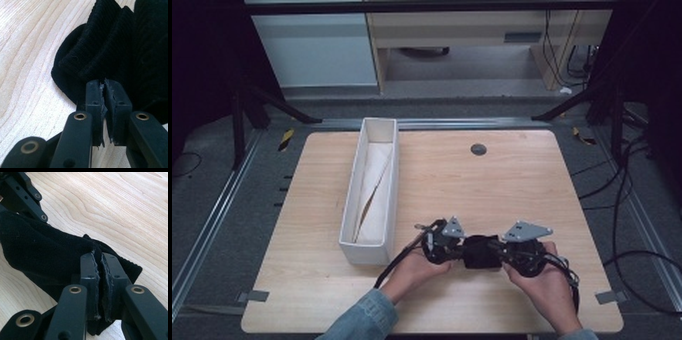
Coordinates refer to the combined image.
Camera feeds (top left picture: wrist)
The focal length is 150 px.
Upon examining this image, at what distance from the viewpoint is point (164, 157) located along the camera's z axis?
0.048 meters

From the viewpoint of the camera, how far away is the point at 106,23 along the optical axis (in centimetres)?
10.1

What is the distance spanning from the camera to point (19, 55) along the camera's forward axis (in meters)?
0.128

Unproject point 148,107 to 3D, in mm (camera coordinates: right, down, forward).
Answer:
(36, 13, 86)

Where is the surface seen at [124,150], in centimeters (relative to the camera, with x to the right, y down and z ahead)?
(2.7, 4.5, 10.1)

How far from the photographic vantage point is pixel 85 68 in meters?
0.094

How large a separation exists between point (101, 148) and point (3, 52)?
0.355 feet

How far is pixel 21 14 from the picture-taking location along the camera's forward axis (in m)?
0.149

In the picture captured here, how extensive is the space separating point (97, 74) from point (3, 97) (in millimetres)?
70

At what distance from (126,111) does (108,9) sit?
70 mm

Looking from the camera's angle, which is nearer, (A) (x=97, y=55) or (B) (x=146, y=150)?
(B) (x=146, y=150)

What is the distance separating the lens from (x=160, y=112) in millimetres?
85

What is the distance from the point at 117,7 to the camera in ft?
0.353

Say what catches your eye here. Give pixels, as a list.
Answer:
- cloth [162, 56]

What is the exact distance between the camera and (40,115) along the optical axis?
0.107m

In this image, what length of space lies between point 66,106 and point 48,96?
0.055 feet

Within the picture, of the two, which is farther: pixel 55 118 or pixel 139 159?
pixel 55 118

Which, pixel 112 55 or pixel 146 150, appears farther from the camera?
pixel 112 55
